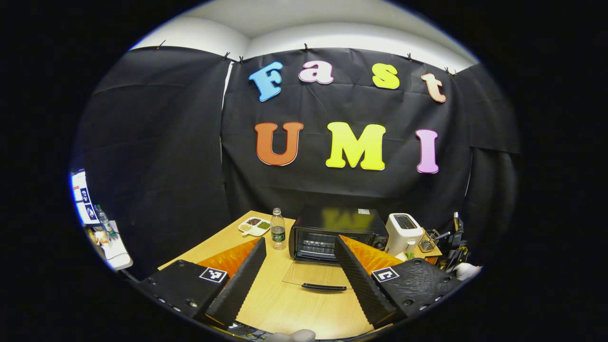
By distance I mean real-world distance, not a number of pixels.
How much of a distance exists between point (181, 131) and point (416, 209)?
1456 millimetres

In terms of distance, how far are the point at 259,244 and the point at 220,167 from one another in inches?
35.77

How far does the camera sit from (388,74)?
24.72 inches

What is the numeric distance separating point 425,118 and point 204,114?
4.356 feet

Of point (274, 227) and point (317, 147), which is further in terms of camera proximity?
point (317, 147)

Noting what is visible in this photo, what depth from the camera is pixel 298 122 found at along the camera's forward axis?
2.659 feet

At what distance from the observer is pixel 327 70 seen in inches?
27.93

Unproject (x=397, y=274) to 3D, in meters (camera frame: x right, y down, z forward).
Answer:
(0.056, 0.067, 0.057)

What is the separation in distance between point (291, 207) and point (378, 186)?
0.519 meters

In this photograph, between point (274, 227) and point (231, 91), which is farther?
point (231, 91)

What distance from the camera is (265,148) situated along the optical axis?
0.869m

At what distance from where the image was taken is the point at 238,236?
607 mm

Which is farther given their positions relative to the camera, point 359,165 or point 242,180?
point 242,180

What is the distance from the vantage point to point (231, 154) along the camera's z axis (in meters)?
0.886

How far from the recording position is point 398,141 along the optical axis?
0.702 meters

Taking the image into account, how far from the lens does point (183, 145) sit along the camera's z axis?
631 millimetres

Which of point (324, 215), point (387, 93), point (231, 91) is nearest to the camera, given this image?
point (324, 215)

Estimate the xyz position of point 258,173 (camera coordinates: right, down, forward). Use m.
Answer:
(-0.276, -0.011, 0.901)

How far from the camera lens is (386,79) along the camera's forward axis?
2.101 ft

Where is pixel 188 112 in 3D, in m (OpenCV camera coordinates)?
(-0.647, -0.401, 0.604)

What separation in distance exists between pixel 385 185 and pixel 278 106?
0.799 m

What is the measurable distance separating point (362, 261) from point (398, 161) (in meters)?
0.796

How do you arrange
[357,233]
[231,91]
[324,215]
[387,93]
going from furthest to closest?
[231,91]
[387,93]
[324,215]
[357,233]
